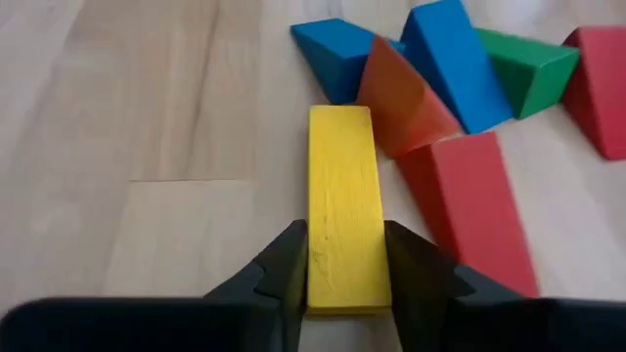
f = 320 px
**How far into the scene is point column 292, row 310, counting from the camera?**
2.9in.

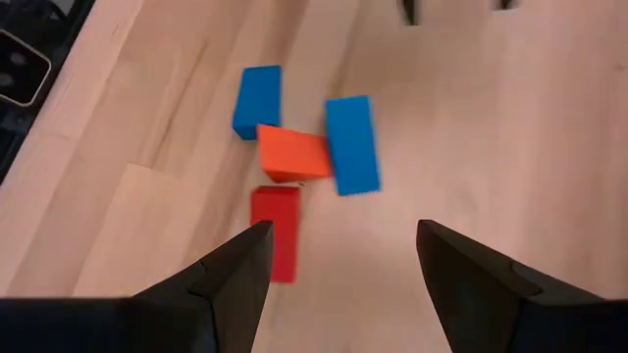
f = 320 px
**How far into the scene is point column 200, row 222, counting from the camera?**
8.7in.

